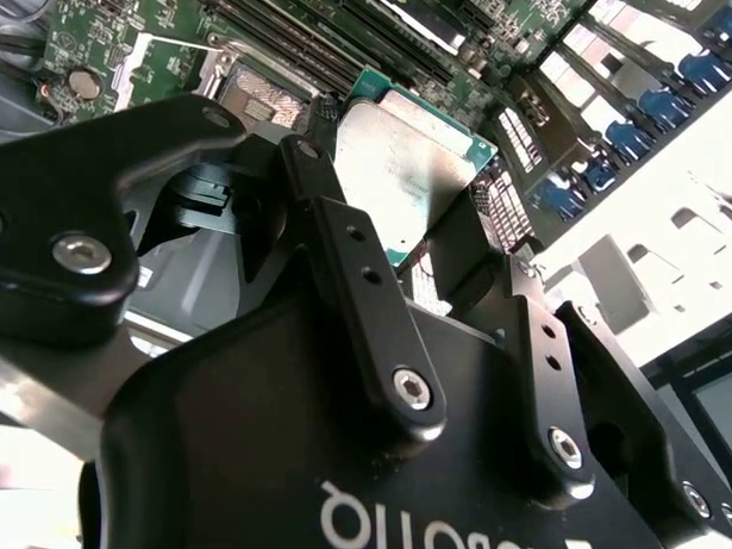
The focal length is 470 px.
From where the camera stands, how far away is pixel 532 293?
0.401 ft

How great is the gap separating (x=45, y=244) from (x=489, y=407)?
7.5 centimetres

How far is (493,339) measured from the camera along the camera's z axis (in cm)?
10.7

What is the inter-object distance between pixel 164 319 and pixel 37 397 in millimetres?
236

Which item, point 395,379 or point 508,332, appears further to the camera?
point 508,332

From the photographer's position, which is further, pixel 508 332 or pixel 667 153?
pixel 667 153

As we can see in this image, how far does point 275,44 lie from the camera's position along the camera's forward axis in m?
0.307

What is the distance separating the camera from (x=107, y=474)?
0.057 meters

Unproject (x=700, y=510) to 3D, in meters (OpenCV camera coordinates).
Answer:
(0.063, 0.044, 0.088)

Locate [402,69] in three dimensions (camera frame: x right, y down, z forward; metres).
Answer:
(0.025, -0.139, 0.320)

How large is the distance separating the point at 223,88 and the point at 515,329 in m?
0.294

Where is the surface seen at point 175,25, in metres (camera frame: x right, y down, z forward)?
(-0.124, -0.162, 0.302)

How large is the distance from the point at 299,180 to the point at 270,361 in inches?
1.83

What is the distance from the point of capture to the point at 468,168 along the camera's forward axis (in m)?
0.154

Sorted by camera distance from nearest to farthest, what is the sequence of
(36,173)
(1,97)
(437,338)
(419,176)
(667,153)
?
1. (36,173)
2. (437,338)
3. (419,176)
4. (667,153)
5. (1,97)

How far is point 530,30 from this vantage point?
0.304 meters

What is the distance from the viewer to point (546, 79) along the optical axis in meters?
0.298

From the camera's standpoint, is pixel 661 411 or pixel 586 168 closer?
pixel 661 411

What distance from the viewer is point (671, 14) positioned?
0.226m

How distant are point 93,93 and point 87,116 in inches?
0.96

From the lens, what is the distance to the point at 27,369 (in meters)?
0.061

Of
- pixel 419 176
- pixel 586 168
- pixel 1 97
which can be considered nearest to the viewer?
pixel 419 176

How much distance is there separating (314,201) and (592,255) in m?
0.336
